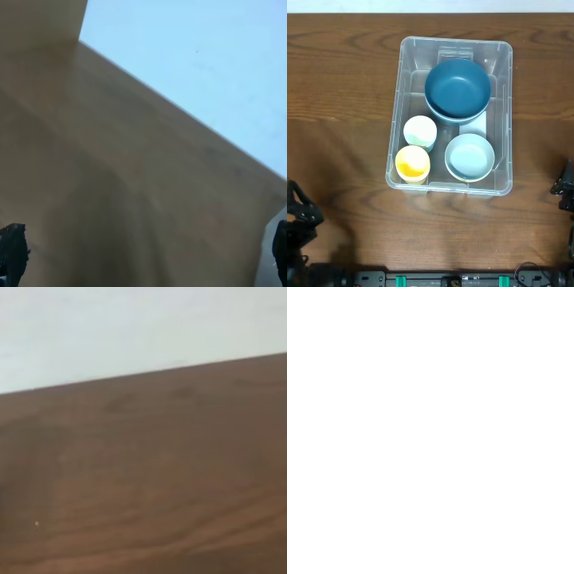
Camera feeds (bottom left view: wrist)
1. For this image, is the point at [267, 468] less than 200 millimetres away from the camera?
No.
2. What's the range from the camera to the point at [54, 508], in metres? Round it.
0.40 metres.
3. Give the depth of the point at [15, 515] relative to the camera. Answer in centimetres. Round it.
40 centimetres.
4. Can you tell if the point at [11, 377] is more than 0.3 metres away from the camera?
Yes.
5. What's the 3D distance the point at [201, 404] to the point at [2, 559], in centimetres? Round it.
29 centimetres.
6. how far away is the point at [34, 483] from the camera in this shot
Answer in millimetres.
436 millimetres.
